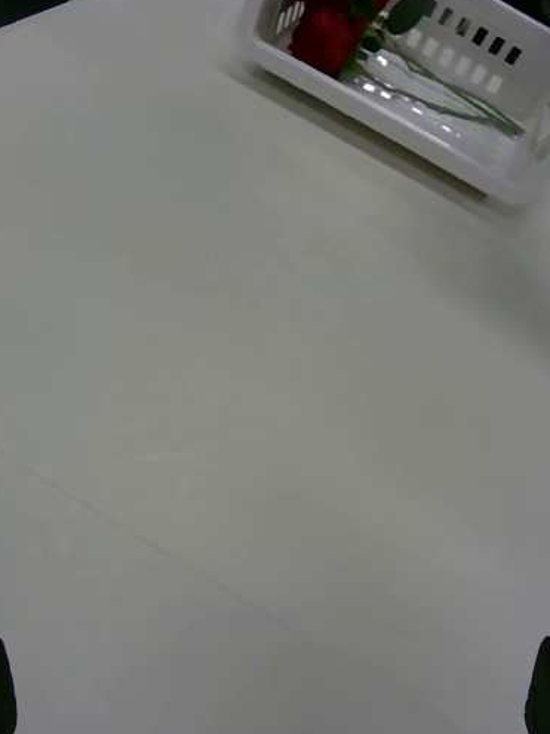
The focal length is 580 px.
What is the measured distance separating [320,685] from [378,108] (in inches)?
21.38

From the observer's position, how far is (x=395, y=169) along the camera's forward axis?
62.6 centimetres

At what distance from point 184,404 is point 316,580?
13.5cm

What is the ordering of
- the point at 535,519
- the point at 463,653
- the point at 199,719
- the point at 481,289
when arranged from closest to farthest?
the point at 199,719
the point at 463,653
the point at 535,519
the point at 481,289

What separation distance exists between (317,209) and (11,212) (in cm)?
26.3

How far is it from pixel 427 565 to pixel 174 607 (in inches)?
6.34

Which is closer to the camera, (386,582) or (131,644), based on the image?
(131,644)

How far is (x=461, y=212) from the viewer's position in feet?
2.035

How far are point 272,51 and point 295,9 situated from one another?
0.116 meters

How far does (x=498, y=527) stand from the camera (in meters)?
0.399

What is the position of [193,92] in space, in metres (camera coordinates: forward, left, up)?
(0.587, 0.082, 0.278)

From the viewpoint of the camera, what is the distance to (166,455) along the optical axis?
349 millimetres

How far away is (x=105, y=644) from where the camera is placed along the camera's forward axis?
282 millimetres

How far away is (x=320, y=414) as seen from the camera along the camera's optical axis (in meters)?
0.404

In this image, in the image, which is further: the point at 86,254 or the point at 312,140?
the point at 312,140

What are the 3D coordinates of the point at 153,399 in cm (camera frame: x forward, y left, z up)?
(36.8, 7.7, -2.1)

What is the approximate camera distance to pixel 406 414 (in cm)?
43.0

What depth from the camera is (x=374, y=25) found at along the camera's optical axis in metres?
0.668

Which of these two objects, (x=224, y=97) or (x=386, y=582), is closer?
(x=386, y=582)

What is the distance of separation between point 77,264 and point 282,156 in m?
0.256

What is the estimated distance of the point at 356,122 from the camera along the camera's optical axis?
65.9 centimetres

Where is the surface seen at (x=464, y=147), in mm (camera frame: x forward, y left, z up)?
(697, -228, 264)

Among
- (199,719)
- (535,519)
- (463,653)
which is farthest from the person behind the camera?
(535,519)
